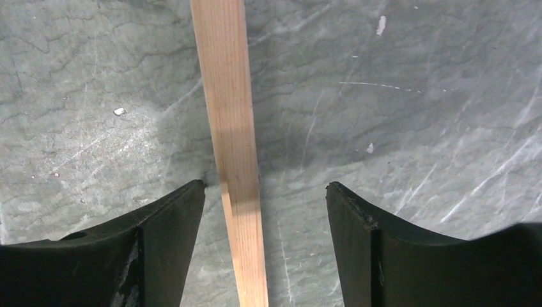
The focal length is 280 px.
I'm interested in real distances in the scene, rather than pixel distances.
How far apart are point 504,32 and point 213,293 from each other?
0.24m

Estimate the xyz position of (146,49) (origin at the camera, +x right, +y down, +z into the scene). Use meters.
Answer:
(-0.055, -0.044, 0.118)

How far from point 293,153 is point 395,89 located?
65mm

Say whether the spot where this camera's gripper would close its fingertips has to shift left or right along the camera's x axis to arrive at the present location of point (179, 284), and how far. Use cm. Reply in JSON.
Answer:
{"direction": "left", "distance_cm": 3.3}

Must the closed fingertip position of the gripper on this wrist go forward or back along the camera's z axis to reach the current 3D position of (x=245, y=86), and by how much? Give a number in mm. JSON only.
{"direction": "back", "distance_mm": 23}

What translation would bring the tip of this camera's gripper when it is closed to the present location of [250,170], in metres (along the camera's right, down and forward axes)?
(-0.008, -0.009, -0.006)

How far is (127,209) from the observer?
0.15 meters

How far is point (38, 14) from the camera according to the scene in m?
0.10

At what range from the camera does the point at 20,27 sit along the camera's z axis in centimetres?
10.6

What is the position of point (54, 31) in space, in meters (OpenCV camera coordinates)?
(-0.088, -0.048, 0.109)

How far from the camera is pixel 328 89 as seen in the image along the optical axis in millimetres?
141

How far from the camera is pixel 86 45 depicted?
0.11 meters

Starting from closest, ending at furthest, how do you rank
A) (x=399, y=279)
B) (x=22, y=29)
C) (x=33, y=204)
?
(x=399, y=279)
(x=22, y=29)
(x=33, y=204)

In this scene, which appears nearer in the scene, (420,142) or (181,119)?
(181,119)

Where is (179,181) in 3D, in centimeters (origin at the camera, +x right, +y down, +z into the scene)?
(-5.3, 1.6, 15.1)

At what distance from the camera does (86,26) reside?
4.33 inches

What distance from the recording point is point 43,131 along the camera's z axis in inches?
4.96

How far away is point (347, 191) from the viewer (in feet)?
0.40

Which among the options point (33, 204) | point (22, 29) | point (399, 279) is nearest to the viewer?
point (399, 279)

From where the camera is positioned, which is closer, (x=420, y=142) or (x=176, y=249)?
(x=176, y=249)

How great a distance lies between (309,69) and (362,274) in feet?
0.30

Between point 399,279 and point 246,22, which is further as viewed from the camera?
point 246,22

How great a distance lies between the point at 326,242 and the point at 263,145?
9.2 cm

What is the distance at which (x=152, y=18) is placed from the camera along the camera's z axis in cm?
11.3

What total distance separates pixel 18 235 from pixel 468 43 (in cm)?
26.2

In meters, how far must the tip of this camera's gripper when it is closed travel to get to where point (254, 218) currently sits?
0.02

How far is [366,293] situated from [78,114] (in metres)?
0.14
